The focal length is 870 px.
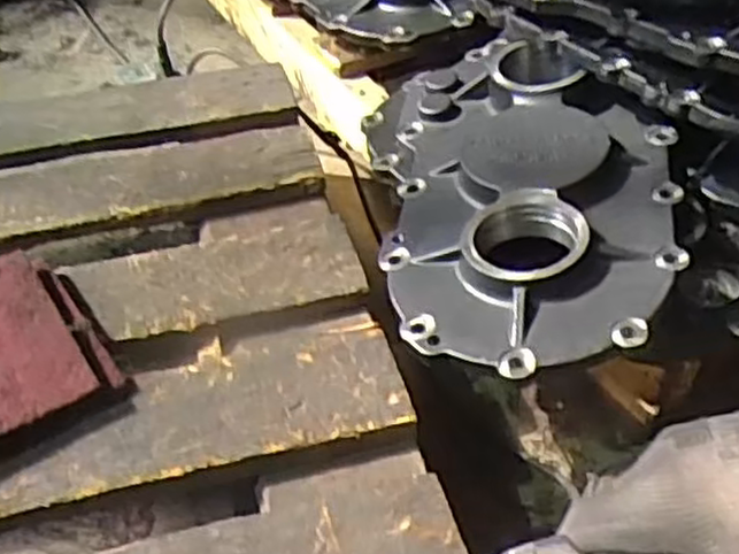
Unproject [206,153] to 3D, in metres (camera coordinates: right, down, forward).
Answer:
(-0.143, -0.108, 0.756)

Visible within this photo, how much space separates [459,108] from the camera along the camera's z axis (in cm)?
78.0

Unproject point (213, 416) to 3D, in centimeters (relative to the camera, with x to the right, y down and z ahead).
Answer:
(-9.9, 8.8, 54.7)

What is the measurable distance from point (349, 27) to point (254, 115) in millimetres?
190

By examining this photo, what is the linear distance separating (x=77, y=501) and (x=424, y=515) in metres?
0.207

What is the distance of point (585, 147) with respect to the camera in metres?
0.672

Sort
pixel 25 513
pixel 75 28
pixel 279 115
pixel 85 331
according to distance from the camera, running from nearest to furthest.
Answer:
pixel 25 513, pixel 85 331, pixel 279 115, pixel 75 28

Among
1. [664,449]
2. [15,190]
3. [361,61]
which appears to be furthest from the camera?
[361,61]

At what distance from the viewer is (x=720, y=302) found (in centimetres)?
62.1

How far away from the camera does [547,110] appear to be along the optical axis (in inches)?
27.69

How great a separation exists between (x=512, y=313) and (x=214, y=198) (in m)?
0.276

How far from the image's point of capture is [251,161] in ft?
2.436

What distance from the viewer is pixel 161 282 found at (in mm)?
644

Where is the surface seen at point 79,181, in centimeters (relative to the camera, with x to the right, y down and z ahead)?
(-24.4, -8.1, 72.3)

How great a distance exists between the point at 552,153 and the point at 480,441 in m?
0.235

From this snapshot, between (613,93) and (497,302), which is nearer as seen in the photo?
(497,302)

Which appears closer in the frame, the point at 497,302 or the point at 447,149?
the point at 497,302

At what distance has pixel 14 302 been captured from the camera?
0.587 m

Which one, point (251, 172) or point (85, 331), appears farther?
point (251, 172)

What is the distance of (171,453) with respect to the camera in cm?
52.9

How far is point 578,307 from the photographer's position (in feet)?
1.914

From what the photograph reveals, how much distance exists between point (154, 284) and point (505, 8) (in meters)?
0.393

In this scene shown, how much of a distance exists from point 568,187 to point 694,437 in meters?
0.336
